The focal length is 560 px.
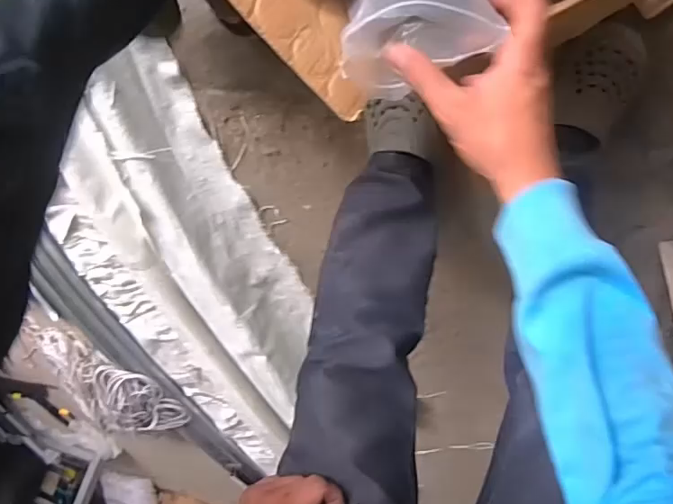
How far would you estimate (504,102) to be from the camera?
0.35 metres

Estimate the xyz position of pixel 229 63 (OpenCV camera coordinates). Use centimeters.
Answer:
(-17.8, -29.8, 84.7)

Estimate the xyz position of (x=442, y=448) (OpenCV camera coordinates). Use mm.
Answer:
(327, 643, 1698)

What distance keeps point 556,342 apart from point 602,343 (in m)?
0.03

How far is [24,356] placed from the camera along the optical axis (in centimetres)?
199.3

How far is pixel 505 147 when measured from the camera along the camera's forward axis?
0.35m

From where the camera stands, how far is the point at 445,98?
1.189 feet

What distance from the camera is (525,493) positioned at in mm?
465

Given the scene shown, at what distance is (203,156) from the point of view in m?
1.01

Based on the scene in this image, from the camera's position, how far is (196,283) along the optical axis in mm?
1180

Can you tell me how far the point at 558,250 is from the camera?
0.33 meters

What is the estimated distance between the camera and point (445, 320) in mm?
1428

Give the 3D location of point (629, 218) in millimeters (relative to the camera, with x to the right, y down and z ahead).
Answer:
(509, -50, 871)
